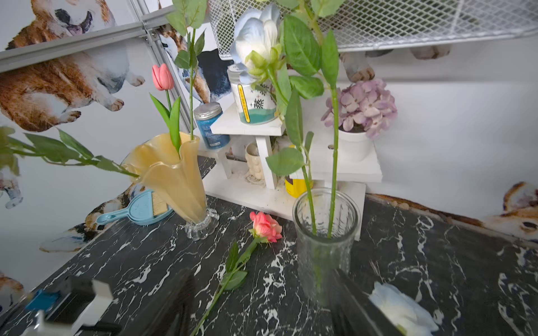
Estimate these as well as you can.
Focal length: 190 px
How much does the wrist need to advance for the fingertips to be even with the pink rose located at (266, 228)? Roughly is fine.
approximately 0.25 meters
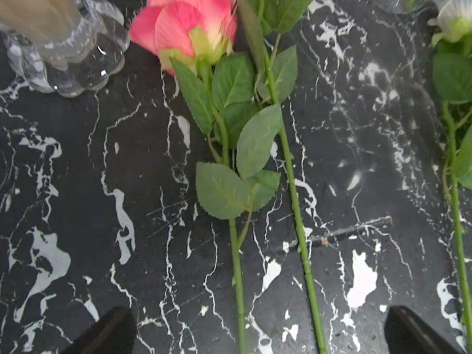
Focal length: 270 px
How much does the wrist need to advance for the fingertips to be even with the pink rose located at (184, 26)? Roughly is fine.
approximately 0.16 meters
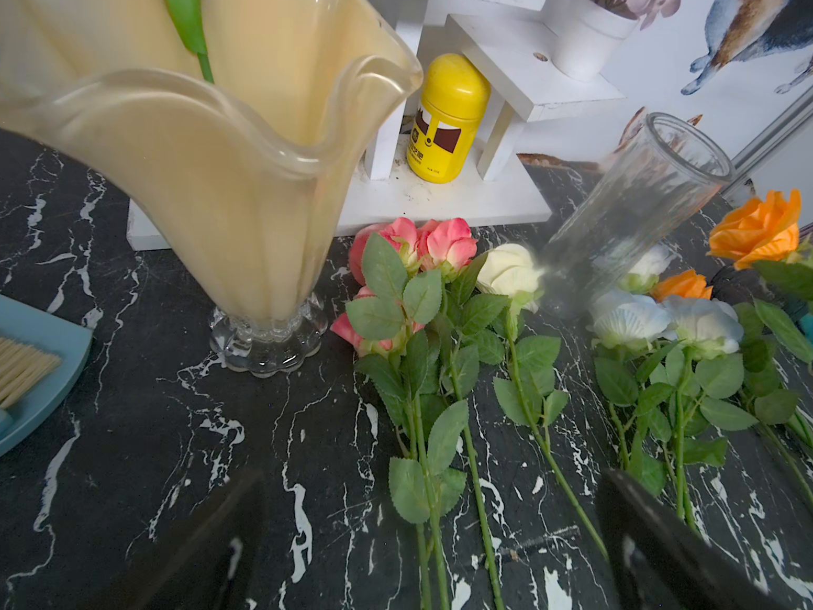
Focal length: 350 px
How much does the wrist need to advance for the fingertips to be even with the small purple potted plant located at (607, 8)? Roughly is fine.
approximately 0.32 meters
